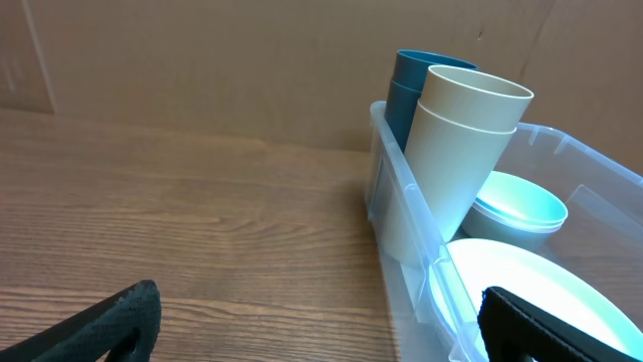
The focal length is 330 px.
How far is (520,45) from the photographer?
1.793 feet

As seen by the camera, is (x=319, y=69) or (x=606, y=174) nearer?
(x=606, y=174)

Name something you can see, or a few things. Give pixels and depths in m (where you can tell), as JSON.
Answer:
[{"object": "container", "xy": [403, 217]}, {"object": "brown cardboard wall", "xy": [201, 60], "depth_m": 0.538}]

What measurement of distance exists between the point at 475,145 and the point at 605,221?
22.2 centimetres

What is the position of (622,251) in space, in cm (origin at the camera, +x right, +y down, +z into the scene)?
(31.9, 7.4, 34.4)

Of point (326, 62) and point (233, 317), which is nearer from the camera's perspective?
point (233, 317)

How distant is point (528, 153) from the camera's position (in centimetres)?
46.9

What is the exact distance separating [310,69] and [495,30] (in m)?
0.31

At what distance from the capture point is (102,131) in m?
0.55

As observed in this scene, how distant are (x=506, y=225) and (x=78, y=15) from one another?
0.67 meters

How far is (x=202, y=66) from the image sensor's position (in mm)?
543

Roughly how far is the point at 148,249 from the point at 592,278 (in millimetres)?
495

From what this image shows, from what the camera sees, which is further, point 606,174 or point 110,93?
point 110,93

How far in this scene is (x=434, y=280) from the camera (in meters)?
0.18

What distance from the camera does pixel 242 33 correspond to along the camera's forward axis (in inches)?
20.46

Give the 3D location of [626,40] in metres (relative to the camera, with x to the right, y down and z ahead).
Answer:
(0.514, -0.240, 0.549)

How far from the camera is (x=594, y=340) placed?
0.06 m

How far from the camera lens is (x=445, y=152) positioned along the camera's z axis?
0.952ft
